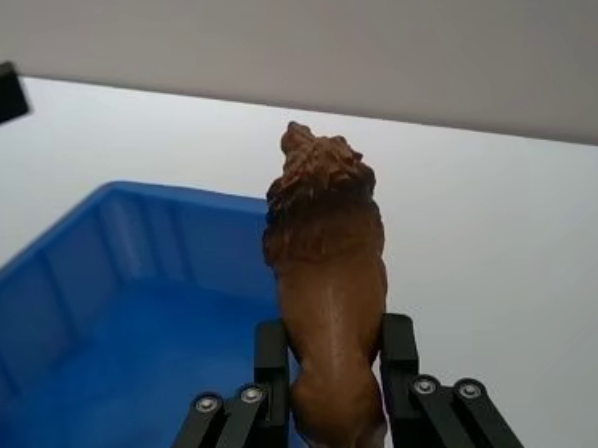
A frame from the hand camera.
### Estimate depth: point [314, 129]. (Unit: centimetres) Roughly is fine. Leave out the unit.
57

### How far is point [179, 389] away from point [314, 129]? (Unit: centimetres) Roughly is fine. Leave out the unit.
29

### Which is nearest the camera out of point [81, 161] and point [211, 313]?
point [211, 313]

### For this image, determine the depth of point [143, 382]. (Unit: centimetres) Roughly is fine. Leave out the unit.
36

